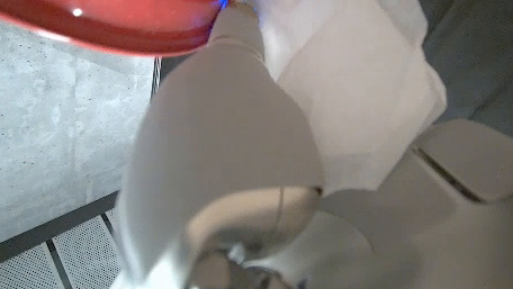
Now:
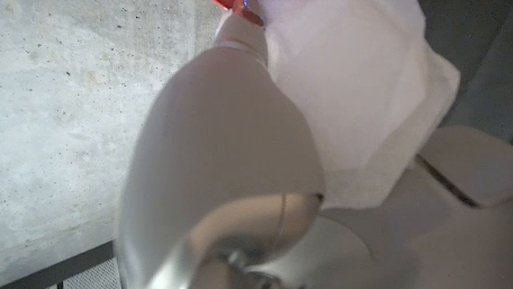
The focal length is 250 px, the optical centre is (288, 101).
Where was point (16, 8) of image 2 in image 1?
out of view
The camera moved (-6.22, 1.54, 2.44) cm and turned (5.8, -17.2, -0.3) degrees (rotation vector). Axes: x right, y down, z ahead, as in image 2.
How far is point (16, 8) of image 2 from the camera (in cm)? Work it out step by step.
Match in image 1: out of view, so can't triangulate
Depth by eye ~ 63.6 cm
